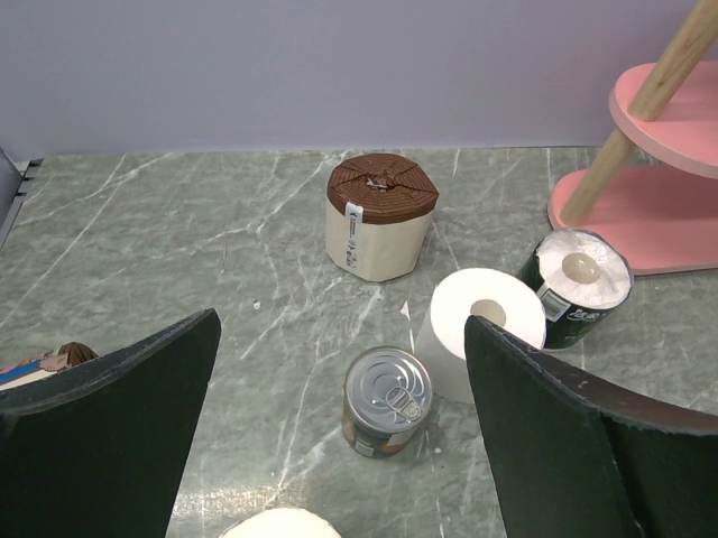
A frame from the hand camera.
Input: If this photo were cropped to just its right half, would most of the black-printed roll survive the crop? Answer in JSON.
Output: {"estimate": "yes"}
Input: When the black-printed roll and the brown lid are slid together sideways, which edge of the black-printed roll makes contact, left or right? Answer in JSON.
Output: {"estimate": "left"}
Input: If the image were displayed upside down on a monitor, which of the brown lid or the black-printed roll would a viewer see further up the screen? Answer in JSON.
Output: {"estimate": "the black-printed roll"}
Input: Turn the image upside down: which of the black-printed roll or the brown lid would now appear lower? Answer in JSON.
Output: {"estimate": "the brown lid"}
